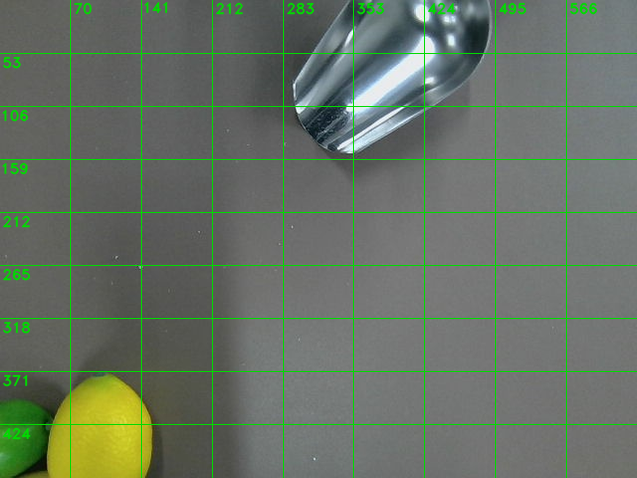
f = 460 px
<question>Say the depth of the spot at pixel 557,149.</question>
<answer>0.357 m.</answer>
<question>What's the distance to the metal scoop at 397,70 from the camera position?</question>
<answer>0.325 m.</answer>
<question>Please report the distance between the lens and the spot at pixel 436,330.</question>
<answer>0.359 m.</answer>
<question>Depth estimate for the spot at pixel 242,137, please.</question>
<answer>0.349 m.</answer>
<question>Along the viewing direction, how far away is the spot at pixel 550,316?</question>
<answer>0.361 m.</answer>
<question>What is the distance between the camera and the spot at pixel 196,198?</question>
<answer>0.349 m.</answer>
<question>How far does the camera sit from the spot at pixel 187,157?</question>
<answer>0.348 m.</answer>
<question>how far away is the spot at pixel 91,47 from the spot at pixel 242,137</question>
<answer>0.131 m.</answer>
